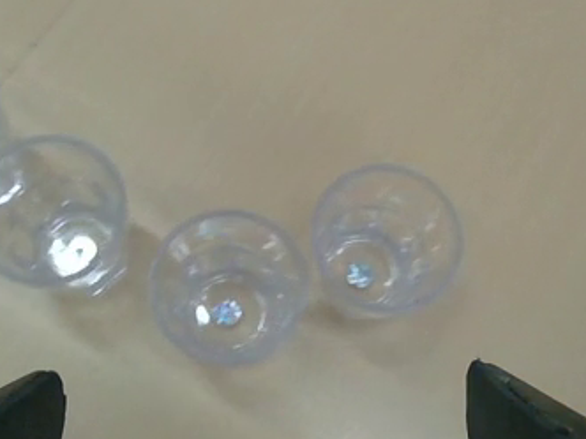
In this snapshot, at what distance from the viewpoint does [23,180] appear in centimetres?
35.6

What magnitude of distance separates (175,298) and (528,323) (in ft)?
0.590

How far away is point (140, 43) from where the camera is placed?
0.386 metres

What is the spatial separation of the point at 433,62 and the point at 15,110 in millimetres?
226

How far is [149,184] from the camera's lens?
14.26 inches

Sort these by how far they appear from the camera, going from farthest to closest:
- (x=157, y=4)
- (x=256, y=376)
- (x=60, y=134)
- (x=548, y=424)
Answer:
(x=157, y=4)
(x=60, y=134)
(x=256, y=376)
(x=548, y=424)

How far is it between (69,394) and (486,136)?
25.5 centimetres

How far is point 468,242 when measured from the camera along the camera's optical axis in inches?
14.41

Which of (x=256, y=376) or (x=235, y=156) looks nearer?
(x=256, y=376)

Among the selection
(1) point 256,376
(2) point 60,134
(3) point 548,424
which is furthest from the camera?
(2) point 60,134

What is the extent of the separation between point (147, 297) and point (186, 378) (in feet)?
0.147

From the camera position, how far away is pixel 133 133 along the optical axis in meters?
0.370

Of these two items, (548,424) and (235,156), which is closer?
(548,424)

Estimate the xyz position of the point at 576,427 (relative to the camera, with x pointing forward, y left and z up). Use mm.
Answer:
(103, -43, -31)

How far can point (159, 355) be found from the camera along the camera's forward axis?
335 mm

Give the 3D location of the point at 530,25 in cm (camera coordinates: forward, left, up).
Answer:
(41.0, -13.5, 11.0)

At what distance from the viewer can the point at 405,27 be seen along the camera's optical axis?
0.403 metres

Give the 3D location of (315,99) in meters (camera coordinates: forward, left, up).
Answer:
(0.384, -0.012, 0.064)

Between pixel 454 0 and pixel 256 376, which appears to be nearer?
pixel 256 376

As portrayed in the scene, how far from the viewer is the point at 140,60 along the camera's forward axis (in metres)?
0.383

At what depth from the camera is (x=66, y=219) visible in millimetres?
352

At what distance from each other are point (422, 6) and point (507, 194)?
0.119 metres

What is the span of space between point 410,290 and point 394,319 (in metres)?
0.017
